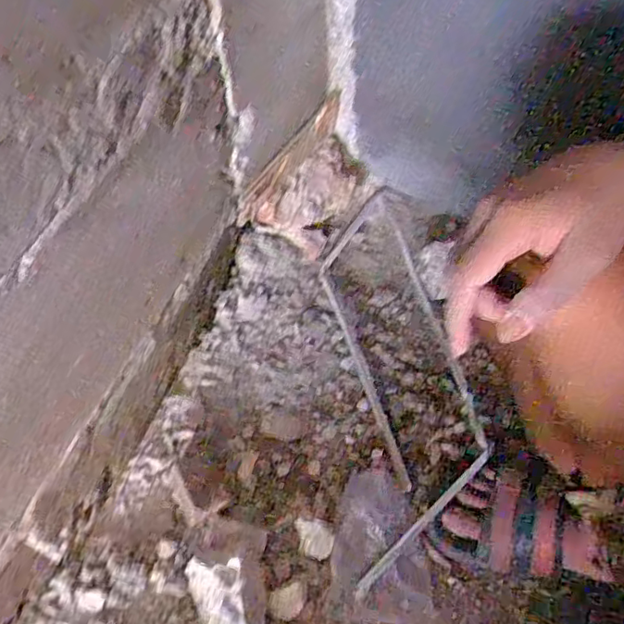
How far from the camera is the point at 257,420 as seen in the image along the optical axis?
69.6cm

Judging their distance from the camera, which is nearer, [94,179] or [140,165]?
[94,179]

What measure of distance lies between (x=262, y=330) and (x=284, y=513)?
0.767 ft

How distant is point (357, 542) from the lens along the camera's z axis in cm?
63.3

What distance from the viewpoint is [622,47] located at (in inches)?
23.93

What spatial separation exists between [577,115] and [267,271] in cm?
43.7

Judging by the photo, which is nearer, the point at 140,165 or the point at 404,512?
the point at 140,165

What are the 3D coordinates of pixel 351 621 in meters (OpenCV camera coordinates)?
(0.041, 0.323, 0.598)

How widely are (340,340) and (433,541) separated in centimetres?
26.4

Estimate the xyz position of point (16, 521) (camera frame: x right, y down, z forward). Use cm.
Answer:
(-24.2, 17.1, 46.9)

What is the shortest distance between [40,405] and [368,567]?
15.11 inches

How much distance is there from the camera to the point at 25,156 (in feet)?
1.140

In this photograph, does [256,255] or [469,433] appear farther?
[256,255]

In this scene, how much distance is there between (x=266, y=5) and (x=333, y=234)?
29.6 cm

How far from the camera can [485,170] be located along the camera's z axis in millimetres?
804

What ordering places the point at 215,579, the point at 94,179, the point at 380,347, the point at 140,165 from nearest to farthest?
the point at 94,179, the point at 140,165, the point at 215,579, the point at 380,347

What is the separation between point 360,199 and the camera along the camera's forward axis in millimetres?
811

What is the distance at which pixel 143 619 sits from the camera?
58.3cm

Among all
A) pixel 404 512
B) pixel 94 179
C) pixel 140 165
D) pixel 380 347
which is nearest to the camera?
pixel 94 179

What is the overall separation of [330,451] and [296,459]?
0.134 feet

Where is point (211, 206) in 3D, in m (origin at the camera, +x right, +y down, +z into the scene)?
(-0.108, -0.113, 0.619)

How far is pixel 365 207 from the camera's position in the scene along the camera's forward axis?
2.681 ft

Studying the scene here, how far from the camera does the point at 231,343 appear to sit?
74.2cm
